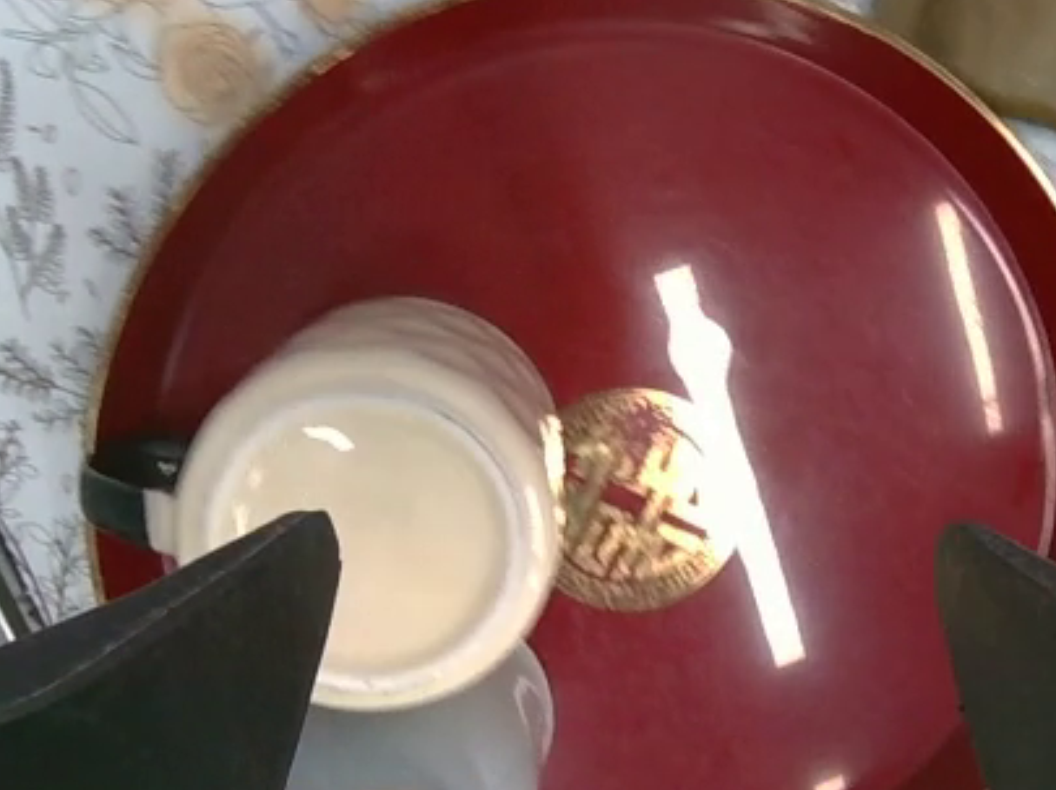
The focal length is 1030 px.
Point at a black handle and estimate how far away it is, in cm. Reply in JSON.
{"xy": [108, 507], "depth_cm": 23.6}
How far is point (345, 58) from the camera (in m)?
0.256
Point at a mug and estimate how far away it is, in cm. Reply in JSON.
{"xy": [397, 415], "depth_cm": 21.4}
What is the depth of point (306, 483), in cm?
21.4
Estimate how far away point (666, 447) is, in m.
0.314
